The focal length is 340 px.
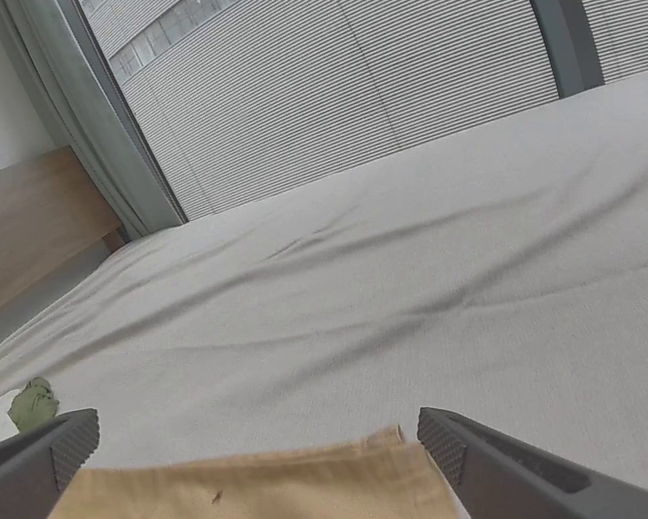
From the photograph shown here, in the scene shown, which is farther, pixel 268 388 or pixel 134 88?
pixel 134 88

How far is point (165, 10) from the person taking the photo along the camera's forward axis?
0.903 metres

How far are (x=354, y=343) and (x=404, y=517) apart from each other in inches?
6.02

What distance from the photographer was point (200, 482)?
20.2cm

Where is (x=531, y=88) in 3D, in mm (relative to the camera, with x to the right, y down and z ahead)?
(603, -464, 854)

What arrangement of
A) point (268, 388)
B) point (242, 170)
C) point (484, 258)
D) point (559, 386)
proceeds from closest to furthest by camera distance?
point (559, 386)
point (268, 388)
point (484, 258)
point (242, 170)

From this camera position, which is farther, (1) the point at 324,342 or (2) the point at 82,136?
(2) the point at 82,136

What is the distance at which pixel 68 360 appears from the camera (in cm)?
46.2

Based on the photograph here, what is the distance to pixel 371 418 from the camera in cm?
22.3

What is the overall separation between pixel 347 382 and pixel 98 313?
59.4 centimetres

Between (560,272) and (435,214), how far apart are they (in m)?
0.206

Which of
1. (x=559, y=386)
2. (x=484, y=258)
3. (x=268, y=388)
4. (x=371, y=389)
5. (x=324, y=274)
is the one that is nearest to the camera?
(x=559, y=386)

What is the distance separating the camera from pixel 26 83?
0.930 metres

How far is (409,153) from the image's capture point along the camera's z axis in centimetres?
80.5

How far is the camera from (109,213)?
1164 millimetres

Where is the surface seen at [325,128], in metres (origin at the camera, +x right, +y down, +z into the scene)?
(0.011, -0.397, 1.011)

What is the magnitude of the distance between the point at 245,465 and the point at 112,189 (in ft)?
4.022

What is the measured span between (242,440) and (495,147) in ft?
2.018

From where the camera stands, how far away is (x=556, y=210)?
0.341 meters

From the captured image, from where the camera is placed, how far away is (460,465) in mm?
78

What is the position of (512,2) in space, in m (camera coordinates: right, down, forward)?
(0.548, -0.676, 0.758)

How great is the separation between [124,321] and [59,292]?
2.375ft
